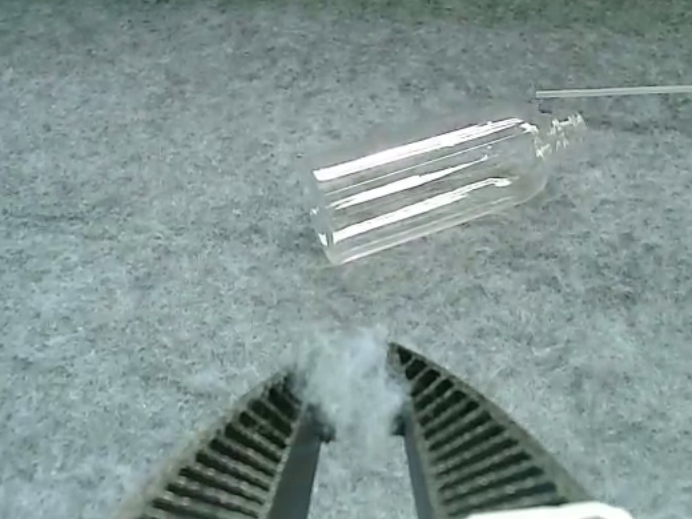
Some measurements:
The estimated depth of the surface at (347, 413) from the camera is 12 centimetres.
The estimated depth of the surface at (51, 55) from the camera is 30 centimetres.
The estimated depth of the surface at (555, 253) from the camera is 24 centimetres.
The estimated depth of the surface at (662, 474) from the camera is 19 centimetres.
The estimated depth of the surface at (506, 21) from the camera is 31 centimetres.
